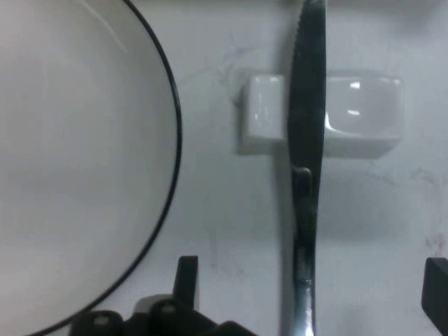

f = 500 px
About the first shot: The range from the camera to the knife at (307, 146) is 224 millimeters.
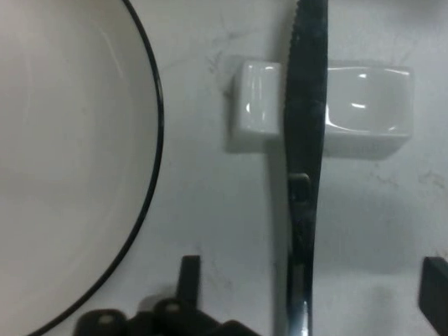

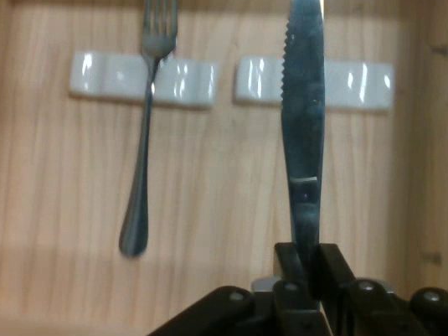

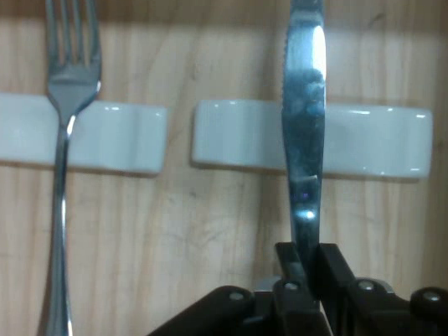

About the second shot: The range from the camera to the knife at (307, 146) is 199 millimeters.
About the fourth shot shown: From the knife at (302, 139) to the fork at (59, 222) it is 147 millimeters.
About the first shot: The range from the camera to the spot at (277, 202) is 233 millimeters.
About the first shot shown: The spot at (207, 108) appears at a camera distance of 240 millimeters.
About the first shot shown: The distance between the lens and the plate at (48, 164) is 234 millimeters.
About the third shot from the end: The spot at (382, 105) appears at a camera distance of 200 millimeters.
